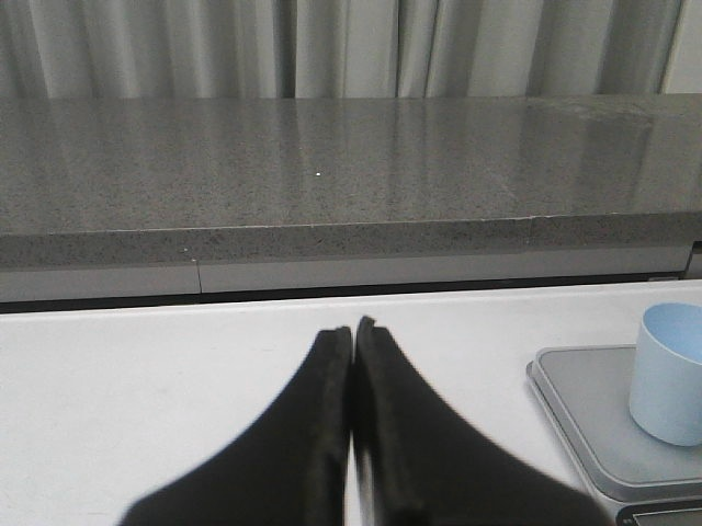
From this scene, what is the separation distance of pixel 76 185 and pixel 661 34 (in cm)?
117.6

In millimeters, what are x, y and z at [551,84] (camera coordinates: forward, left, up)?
(1233, -454, 350)

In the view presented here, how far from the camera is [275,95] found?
1132 millimetres

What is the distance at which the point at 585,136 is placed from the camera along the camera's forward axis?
35.48 inches

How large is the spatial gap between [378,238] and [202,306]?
0.696 ft

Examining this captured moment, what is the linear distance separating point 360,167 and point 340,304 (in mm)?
223

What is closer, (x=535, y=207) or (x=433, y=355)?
(x=433, y=355)

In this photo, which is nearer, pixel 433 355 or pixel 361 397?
pixel 361 397

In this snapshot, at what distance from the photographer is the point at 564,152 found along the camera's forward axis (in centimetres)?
81.8

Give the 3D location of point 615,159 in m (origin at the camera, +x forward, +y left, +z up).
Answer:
(0.793, -0.386, 0.116)

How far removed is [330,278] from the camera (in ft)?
2.035

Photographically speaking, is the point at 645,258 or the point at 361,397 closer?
the point at 361,397

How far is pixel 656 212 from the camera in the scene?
62.1cm

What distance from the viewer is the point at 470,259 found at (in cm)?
62.9

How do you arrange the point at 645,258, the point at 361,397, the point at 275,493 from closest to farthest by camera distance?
the point at 275,493 → the point at 361,397 → the point at 645,258

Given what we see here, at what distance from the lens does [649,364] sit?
38.2cm

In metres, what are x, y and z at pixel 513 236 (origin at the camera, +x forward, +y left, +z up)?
(0.610, -0.183, 0.003)

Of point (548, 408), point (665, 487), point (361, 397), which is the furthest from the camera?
point (548, 408)

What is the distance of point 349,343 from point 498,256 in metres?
0.544

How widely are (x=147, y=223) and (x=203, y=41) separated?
0.623 m

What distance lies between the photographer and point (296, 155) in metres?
0.796

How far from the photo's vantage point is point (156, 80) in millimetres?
1119

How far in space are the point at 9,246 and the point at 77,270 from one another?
0.067m
